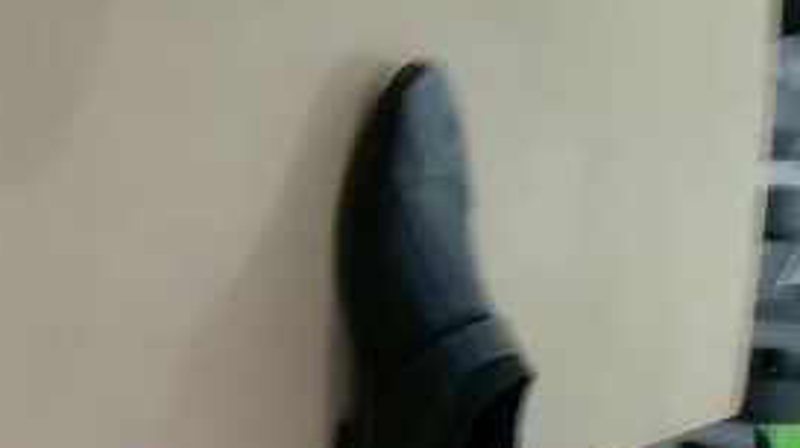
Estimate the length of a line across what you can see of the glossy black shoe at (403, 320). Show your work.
Actual size ≈ 8.4 cm
Edge pixels: (348, 318), (503, 324)
Size in pixels = sqrt((503 - 348)^2 + (324 - 318)^2) = 155 px
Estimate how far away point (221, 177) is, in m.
0.484
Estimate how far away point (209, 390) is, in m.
0.488
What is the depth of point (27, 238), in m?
0.402
